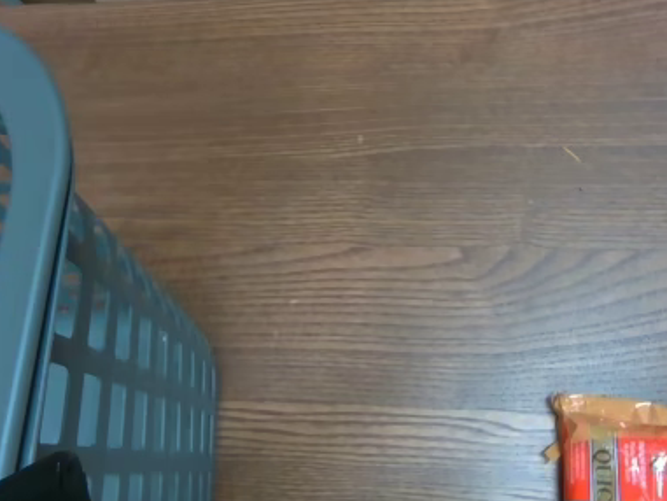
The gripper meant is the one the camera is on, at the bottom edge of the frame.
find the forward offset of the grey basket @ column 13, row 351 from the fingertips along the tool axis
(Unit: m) about 0.055 meters
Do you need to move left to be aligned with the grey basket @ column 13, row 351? yes
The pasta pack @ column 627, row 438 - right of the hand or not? yes
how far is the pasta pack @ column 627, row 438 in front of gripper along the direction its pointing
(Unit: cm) about 20.9 centimeters
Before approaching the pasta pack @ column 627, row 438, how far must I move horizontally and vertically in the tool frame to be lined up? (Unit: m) right 0.157 meters, down 0.174 meters
